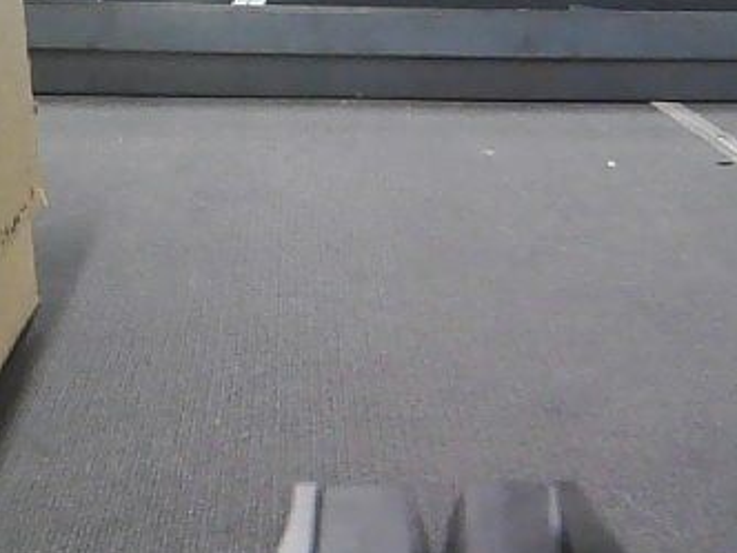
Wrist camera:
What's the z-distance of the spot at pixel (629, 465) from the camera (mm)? 433 mm
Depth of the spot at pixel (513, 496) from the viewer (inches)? 4.2 in
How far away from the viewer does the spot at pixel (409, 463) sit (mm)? 432 mm
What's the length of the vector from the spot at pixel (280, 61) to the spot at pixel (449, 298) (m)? 0.455 m
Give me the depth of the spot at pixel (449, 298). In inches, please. 23.0 in
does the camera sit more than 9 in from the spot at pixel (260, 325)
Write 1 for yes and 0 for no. 1
